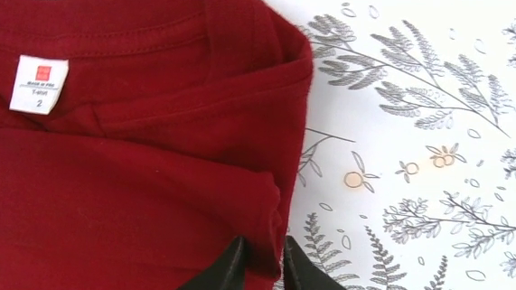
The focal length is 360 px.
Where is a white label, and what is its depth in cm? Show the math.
Pixel: (41, 77)
Edge pixels: (33, 112), (44, 59)
Size in pixels = sqrt((44 - 33)^2 + (112 - 59)^2) = 54 px
True size: about 2.4 cm
Distance from the camera = focal length * true size / size in pixels = 360 * 2.4 / 54 = 16.0 cm
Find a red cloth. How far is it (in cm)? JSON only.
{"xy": [163, 157], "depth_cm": 15.4}
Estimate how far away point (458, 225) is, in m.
0.175
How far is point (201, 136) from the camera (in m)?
0.156
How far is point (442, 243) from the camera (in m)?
0.178
